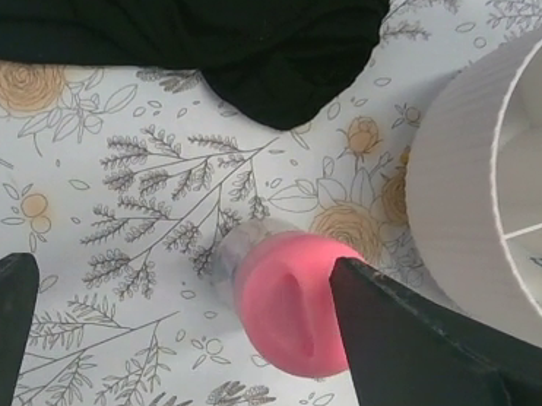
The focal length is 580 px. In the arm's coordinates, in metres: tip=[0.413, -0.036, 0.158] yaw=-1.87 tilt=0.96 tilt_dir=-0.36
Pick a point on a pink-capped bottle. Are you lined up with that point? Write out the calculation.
Pink-capped bottle: at (273, 267)
Going straight down, the gripper lands at: (161, 258)
Error right in the image ≈ 0.028 m
Error up in the image ≈ -0.001 m
Image right, in the arm's axes = (cos(yaw), sin(yaw)) = (cos(-1.87), sin(-1.87)) = (-0.295, -0.956)
Image up, in the arm's axes = (-sin(yaw), cos(yaw)) = (0.956, -0.295)
Move = error right * image right + error up * image up = 0.028 * (-0.295, -0.956) + (-0.001) * (0.956, -0.295) = (-0.009, -0.026) m
Target = tip + move = (0.413, -0.036) + (-0.009, -0.026) = (0.404, -0.062) m
Length of the move = sqrt((-0.009)^2 + (-0.026)^2) = 0.028 m
Lined up (within 0.02 m)? 0.028 >= 0.02, so no
